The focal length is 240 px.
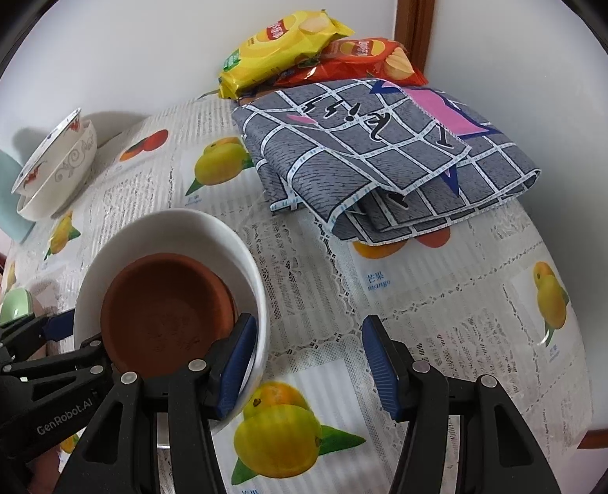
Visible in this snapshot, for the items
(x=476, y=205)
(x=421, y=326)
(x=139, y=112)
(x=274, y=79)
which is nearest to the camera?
(x=421, y=326)

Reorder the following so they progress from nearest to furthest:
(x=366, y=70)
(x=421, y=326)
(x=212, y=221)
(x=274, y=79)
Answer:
(x=212, y=221) → (x=421, y=326) → (x=366, y=70) → (x=274, y=79)

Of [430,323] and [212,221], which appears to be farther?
[430,323]

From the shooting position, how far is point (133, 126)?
315 mm

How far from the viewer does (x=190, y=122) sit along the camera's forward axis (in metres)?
0.279

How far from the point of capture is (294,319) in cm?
14.5

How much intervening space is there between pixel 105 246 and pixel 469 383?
19.1 cm

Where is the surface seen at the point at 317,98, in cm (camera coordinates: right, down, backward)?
(1.2, -14.0, -19.7)

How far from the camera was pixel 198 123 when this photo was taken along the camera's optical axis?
0.274 metres

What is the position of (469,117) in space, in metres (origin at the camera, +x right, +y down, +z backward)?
(0.181, -0.147, -0.193)

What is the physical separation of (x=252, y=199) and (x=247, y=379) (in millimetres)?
147

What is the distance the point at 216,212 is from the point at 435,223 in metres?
0.172

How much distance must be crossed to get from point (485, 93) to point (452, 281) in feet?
1.171

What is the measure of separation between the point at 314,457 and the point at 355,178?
159 millimetres

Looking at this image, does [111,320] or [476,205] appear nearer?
[111,320]

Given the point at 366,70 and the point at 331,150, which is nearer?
the point at 331,150

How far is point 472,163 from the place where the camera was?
0.172 meters

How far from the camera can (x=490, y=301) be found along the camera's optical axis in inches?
5.30

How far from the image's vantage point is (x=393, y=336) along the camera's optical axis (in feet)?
0.438

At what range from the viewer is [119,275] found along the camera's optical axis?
0.105m

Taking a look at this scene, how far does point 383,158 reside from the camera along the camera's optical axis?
16.5 cm

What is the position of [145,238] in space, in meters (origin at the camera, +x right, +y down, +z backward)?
(-0.093, -0.006, -0.120)

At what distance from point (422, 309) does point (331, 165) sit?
0.106 meters
